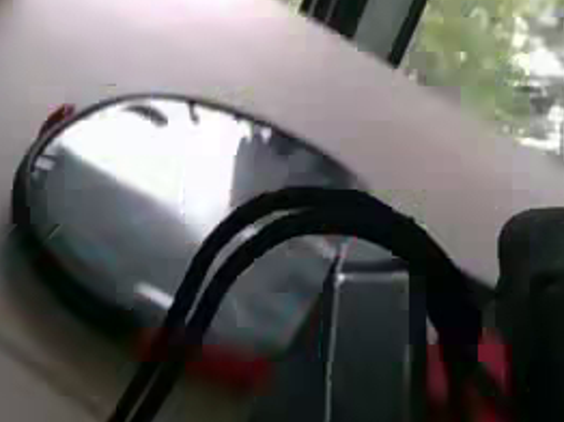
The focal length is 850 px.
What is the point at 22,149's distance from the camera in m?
0.420

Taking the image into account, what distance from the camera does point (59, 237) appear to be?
358mm

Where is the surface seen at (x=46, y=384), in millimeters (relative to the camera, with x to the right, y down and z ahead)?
(-82, 60, 310)

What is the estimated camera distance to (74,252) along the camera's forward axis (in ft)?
1.161

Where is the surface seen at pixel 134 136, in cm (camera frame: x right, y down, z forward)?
(-7.4, -3.8, 44.5)

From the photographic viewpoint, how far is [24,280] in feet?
1.144

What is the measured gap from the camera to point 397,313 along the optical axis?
79 mm

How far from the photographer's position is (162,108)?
47.9cm

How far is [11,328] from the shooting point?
1.073ft

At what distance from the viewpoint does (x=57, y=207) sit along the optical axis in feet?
1.221

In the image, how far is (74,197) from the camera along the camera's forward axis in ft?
1.254

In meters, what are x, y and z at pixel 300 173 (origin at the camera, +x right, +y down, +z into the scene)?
(0.011, -0.021, 0.475)
